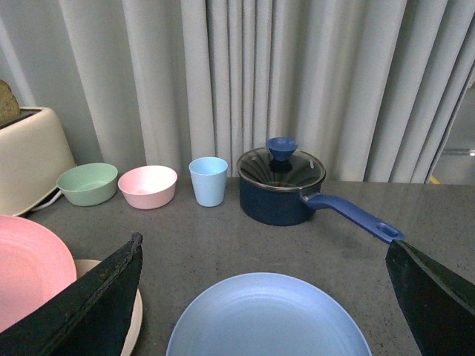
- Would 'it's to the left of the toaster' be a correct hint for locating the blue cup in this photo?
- No
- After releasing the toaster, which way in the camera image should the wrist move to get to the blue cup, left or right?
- Right
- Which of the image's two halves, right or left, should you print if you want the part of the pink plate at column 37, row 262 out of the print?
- Right
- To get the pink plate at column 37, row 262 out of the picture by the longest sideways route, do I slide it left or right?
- Right
